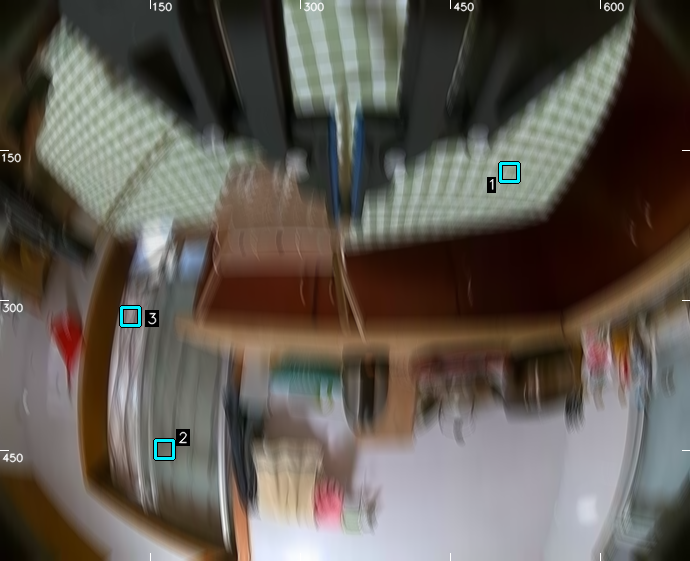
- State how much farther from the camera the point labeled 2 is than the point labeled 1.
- 87.0 cm
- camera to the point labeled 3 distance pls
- 163.9 cm
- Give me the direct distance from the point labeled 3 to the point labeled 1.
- 244.8 cm
